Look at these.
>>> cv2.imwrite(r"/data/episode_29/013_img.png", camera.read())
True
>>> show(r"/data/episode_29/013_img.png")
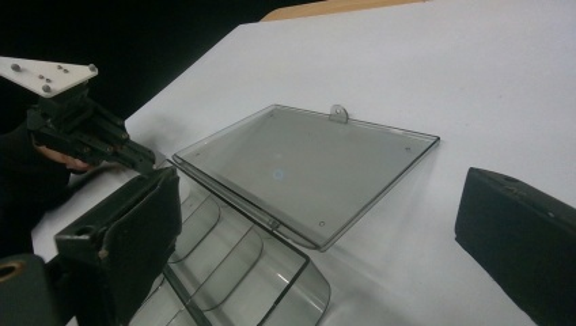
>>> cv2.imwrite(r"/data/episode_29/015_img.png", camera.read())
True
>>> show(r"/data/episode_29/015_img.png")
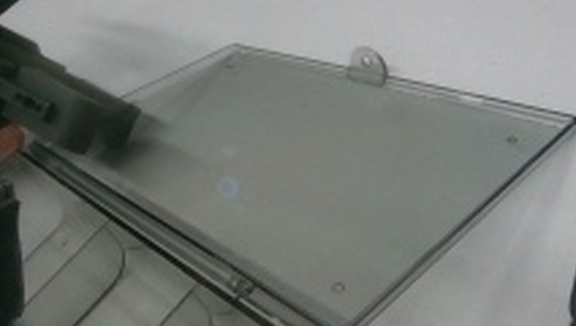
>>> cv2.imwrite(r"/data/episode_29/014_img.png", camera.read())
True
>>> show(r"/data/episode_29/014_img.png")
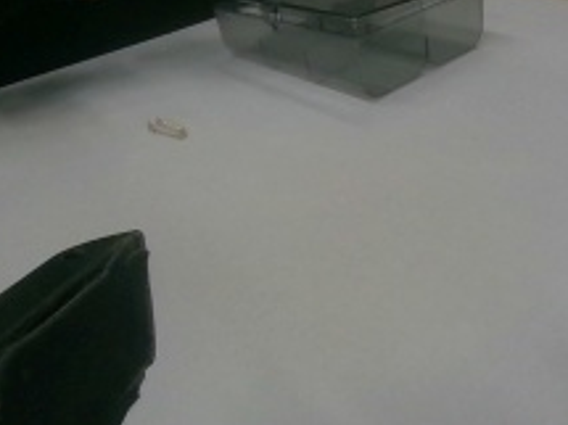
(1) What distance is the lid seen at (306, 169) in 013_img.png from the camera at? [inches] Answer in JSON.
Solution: {"result_in": 9.6}
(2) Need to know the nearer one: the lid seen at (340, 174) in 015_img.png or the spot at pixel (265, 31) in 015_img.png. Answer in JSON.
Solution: {"result": "lid seen at (340, 174) in 015_img.png"}
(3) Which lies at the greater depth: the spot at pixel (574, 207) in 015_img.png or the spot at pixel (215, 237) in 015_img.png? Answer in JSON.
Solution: {"result": "spot at pixel (215, 237) in 015_img.png"}
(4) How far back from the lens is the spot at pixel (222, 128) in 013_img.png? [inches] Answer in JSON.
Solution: {"result_in": 14.1}
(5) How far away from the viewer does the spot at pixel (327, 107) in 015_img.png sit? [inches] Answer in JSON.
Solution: {"result_in": 10.5}
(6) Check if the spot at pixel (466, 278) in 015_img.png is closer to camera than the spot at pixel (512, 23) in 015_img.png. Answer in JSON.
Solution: {"result": true}
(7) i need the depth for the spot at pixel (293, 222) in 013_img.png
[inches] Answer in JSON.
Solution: {"result_in": 8.3}
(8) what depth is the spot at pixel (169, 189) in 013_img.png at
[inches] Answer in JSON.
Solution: {"result_in": 3.0}
